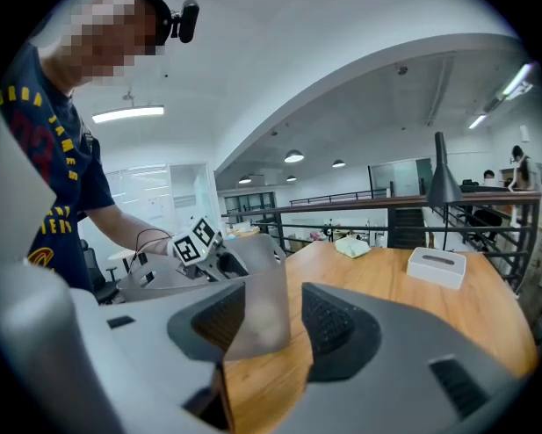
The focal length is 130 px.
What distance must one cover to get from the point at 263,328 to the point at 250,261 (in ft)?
0.718

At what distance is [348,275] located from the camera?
0.463 metres

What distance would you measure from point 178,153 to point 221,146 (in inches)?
42.78

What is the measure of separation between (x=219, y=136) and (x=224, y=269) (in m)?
3.290

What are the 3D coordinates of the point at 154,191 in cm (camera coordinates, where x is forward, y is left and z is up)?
(231.7, 253.9, 56.6)

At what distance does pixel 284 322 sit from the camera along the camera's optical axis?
0.750 ft

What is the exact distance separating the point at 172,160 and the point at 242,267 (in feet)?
11.234

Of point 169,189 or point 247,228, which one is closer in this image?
point 247,228

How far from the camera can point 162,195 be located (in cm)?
243.3

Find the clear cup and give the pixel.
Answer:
(259, 300)

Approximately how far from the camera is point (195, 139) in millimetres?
2790

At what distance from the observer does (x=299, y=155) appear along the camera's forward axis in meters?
3.183

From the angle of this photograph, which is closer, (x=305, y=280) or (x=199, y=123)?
(x=305, y=280)

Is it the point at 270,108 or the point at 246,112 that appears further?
the point at 246,112

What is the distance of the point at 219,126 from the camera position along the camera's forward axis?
8.663 ft

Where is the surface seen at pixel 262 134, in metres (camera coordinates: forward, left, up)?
(1.829, 0.136, 1.252)

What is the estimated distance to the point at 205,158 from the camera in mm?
2989

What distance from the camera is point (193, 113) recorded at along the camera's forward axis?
7.923 feet
